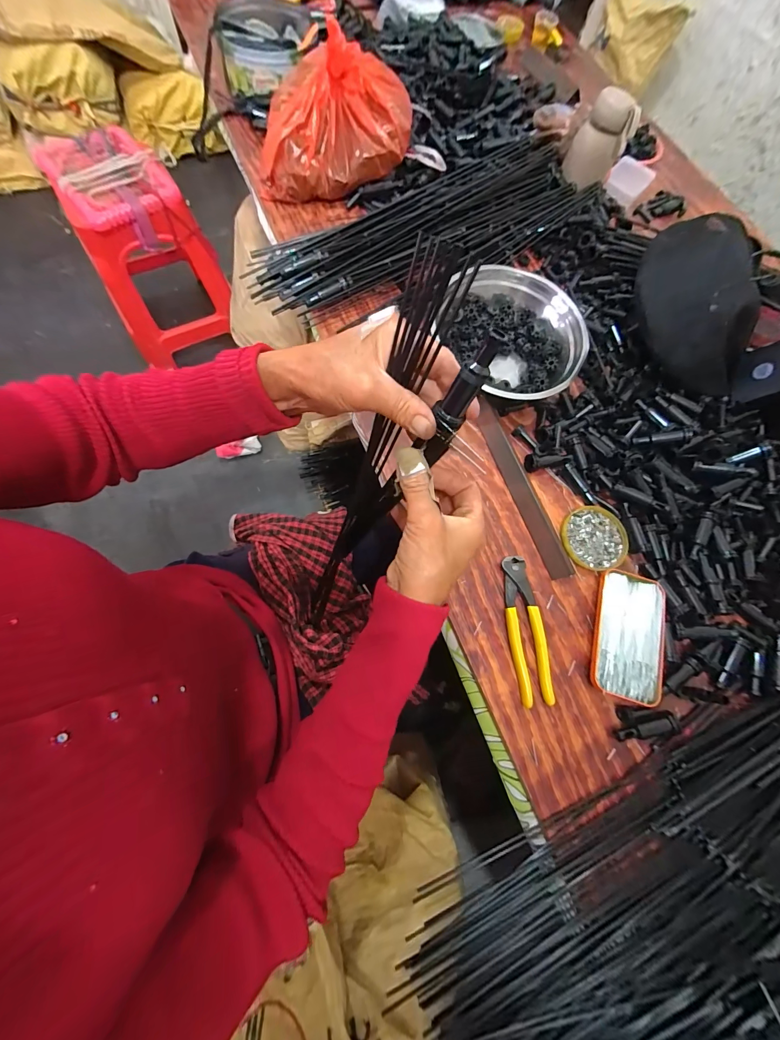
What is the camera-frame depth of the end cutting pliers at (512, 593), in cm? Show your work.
Opposite edges: (505, 557), (532, 706)
Real size parallel to the image plane ≈ 18.0 cm
Size in pixels = √((532 - 505)² + (706 - 557)²) = 151 px
Focal length ≈ 350 px
Depth = focal length · real size / size in pixels = 350 · 18.0 / 151 = 41.7 cm
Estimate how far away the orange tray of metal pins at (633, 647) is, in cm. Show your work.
Opposite edges: (635, 576), (624, 702)
Real size parallel to the image plane ≈ 14.9 cm
Size in pixels = √((635 - 624)² + (702 - 576)²) = 126 px
Depth = focal length · real size / size in pixels = 350 · 14.9 / 126 = 41.4 cm
